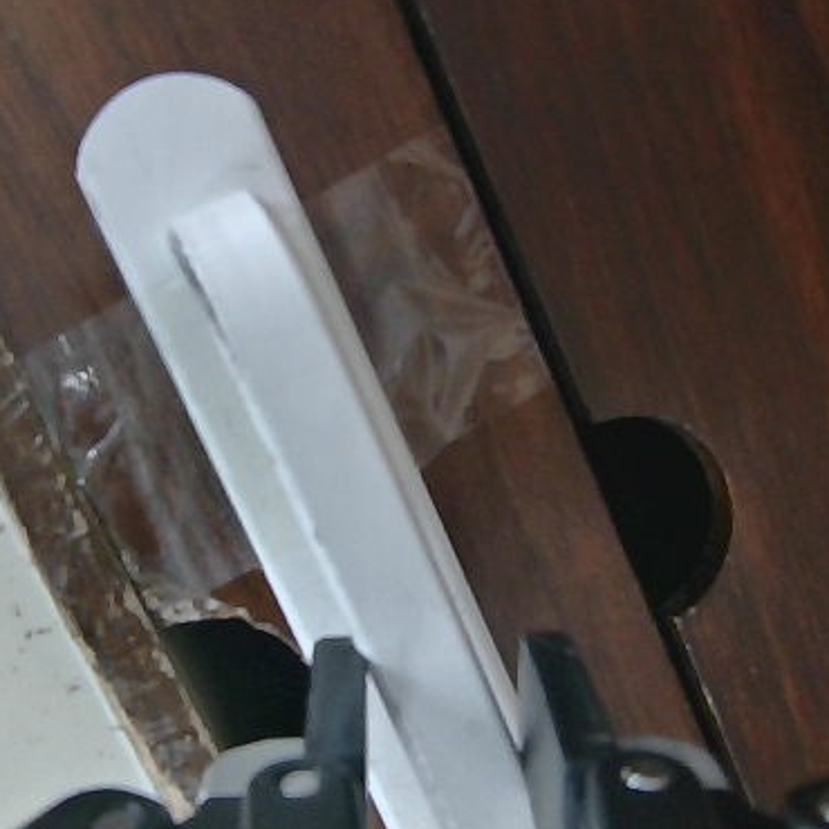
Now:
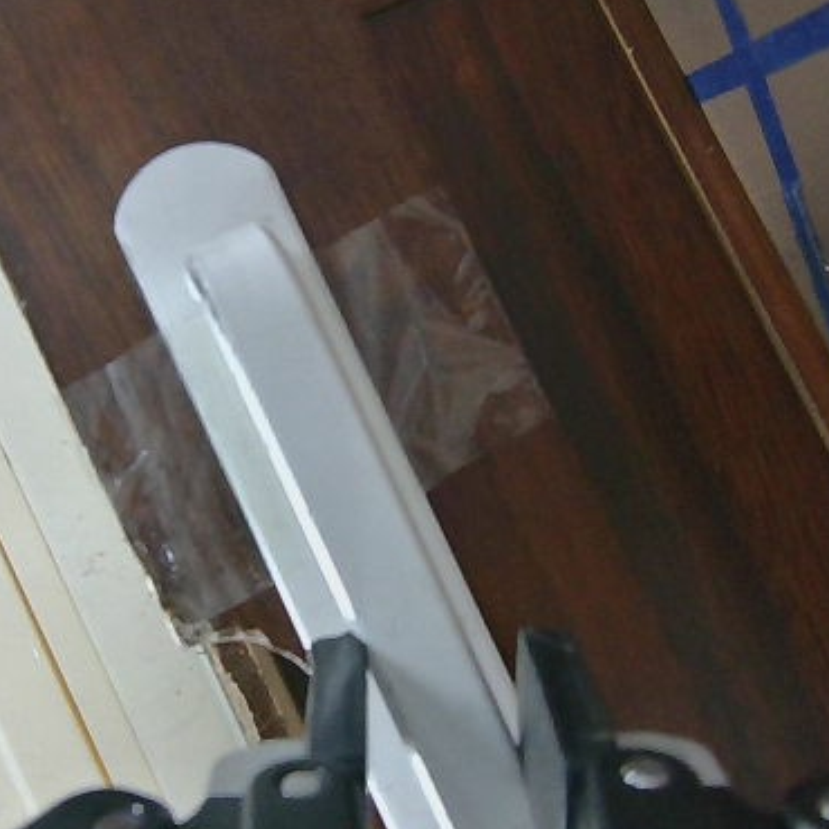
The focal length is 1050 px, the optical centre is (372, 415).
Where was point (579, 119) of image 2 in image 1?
out of view
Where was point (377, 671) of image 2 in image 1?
moved
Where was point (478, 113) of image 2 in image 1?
out of view
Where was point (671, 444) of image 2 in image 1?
out of view
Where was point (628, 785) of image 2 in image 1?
on the gripper
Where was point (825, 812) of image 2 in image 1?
on the gripper
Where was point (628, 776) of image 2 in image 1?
on the gripper
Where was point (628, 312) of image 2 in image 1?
out of view
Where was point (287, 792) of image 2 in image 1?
on the gripper
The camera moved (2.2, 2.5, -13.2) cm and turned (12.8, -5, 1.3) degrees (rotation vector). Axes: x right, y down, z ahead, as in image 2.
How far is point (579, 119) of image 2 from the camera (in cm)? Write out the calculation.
Same point in image 1: out of view, so can't triangulate
Depth by eye ≈ 32.0 cm
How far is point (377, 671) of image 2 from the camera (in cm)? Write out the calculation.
Same point in image 1: it moved, so can't triangulate
Depth by eye ≈ 14.3 cm
